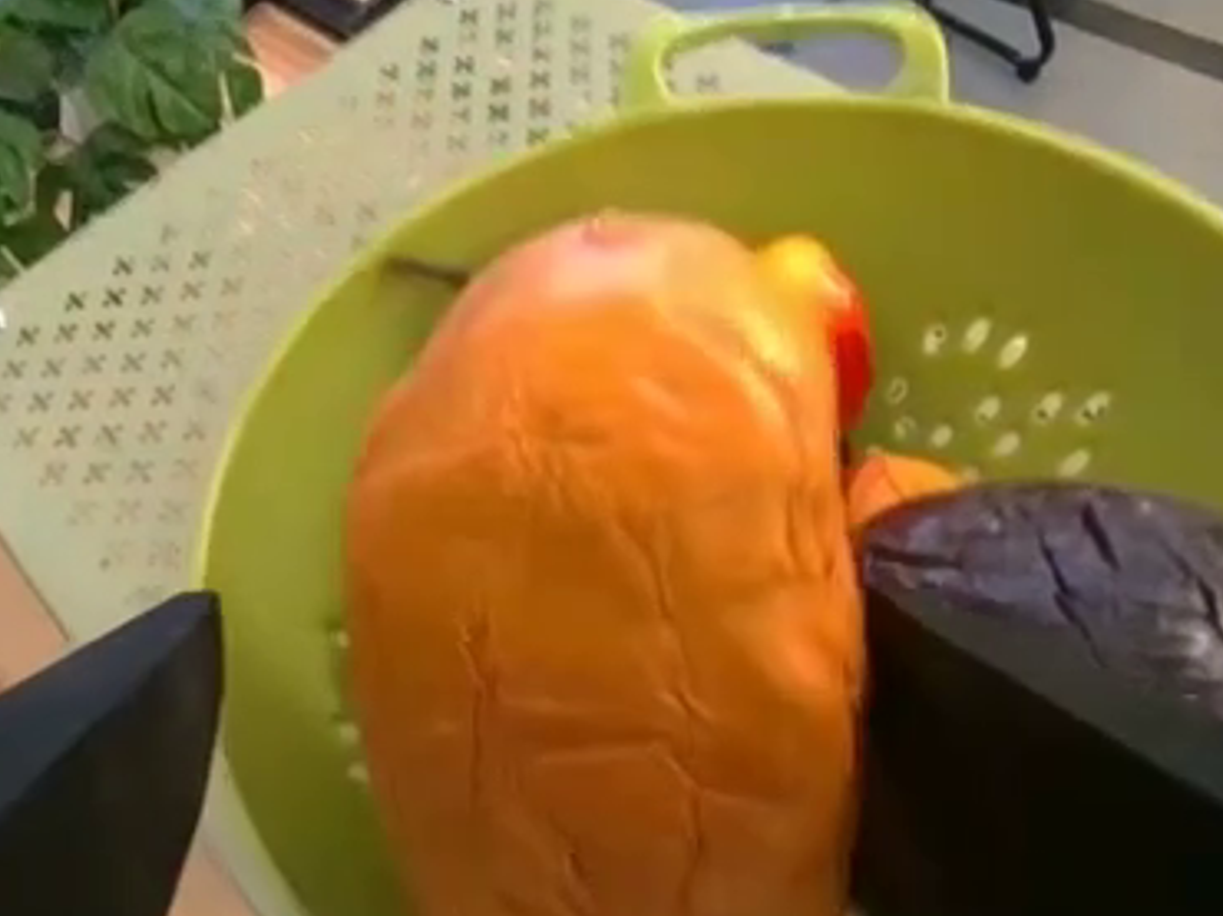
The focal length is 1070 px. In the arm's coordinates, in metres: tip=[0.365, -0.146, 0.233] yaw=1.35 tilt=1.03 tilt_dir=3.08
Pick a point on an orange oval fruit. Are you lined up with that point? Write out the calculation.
Orange oval fruit: at (606, 626)
Going straight down, the gripper lands at: (565, 626)
Offset right in the image ≈ 0.006 m
Offset up in the image ≈ -0.009 m
Image right, in the arm's axes = (cos(yaw), sin(yaw)) = (cos(1.35), sin(1.35)) = (0.219, 0.976)
Image up, in the arm's axes = (-sin(yaw), cos(yaw)) = (-0.976, 0.219)
Move = offset right × image right + offset up × image up = 0.006 × (0.219, 0.976) + (-0.009) × (-0.976, 0.219) = (0.010, 0.004) m
Target = tip + move = (0.365, -0.146) + (0.010, 0.004) = (0.375, -0.142) m
Length of the move = √(0.010² + 0.004²) = 0.011 m
Lined up (within 0.02 m)? 0.011 < 0.02, so yes
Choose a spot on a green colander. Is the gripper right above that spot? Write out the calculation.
Green colander: at (299, 451)
Going straight down, the gripper lands at: (565, 626)
Offset right in the image ≈ -0.043 m
Offset up in the image ≈ 0.048 m
Image right, in the arm's axes = (cos(yaw), sin(yaw)) = (cos(1.35), sin(1.35)) = (0.219, 0.976)
Image up, in the arm's axes = (-sin(yaw), cos(yaw)) = (-0.976, 0.219)
Move = offset right × image right + offset up × image up = -0.043 × (0.219, 0.976) + 0.048 × (-0.976, 0.219) = (-0.056, -0.031) m
Target = tip + move = (0.365, -0.146) + (-0.056, -0.031) = (0.309, -0.177) m
Length of the move = √((-0.056)² + (-0.031)²) = 0.064 m
Lined up (within 0.02 m)? 0.064 ≥ 0.02, so no
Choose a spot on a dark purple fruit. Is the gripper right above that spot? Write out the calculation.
Dark purple fruit: at (1102, 626)
Going straight down, the gripper lands at: (565, 626)
Offset right in the image ≈ 0.053 m
Offset up in the image ≈ -0.002 m
Image right, in the arm's axes = (cos(yaw), sin(yaw)) = (cos(1.35), sin(1.35)) = (0.219, 0.976)
Image up, in the arm's axes = (-sin(yaw), cos(yaw)) = (-0.976, 0.219)
Move = offset right × image right + offset up × image up = 0.053 × (0.219, 0.976) + (-0.002) × (-0.976, 0.219) = (0.014, 0.051) m
Target = tip + move = (0.365, -0.146) + (0.014, 0.051) = (0.379, -0.095) m
Length of the move = √(0.014² + 0.051²) = 0.053 m
Lined up (within 0.02 m)? 0.053 ≥ 0.02, so no
